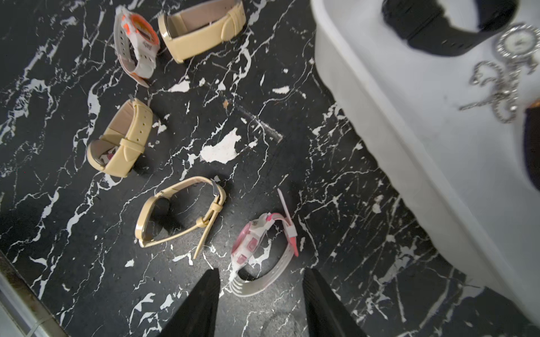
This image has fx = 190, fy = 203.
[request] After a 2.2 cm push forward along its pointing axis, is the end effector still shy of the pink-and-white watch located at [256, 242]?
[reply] yep
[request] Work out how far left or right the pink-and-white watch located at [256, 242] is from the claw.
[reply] 0.5 cm to the left
